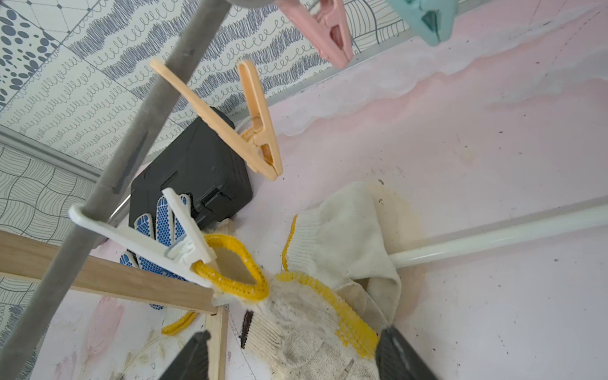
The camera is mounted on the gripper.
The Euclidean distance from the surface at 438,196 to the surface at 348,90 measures 0.20 m.
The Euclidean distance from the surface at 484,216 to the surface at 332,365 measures 0.19 m.
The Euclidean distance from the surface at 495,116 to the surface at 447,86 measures 0.07 m.
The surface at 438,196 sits 0.31 m from the camera.
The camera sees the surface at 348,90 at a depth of 0.44 m.
